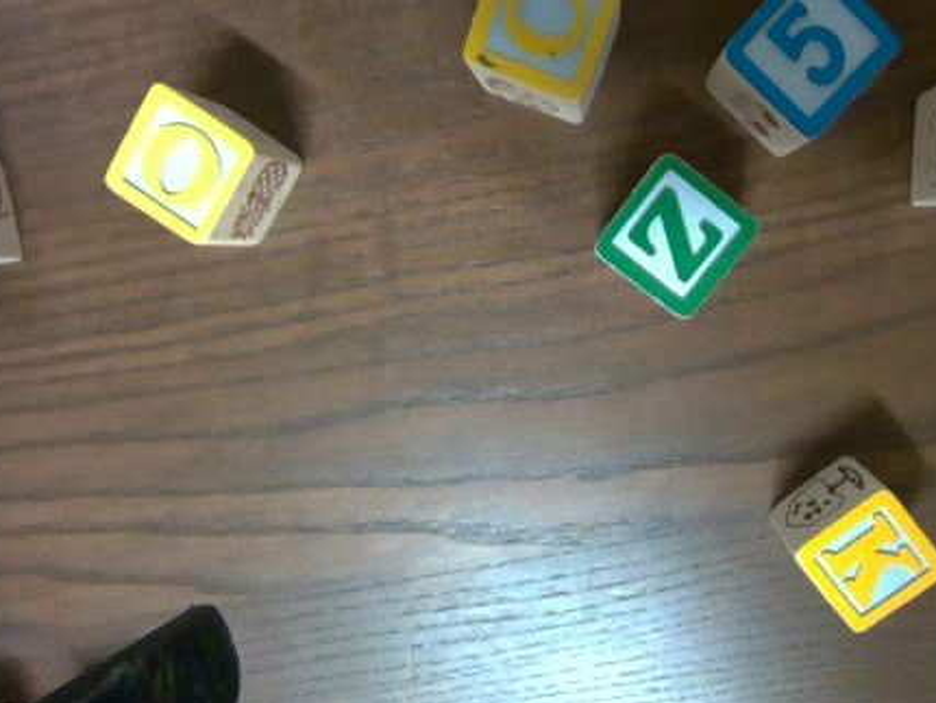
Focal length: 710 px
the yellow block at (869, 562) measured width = 2.9 cm
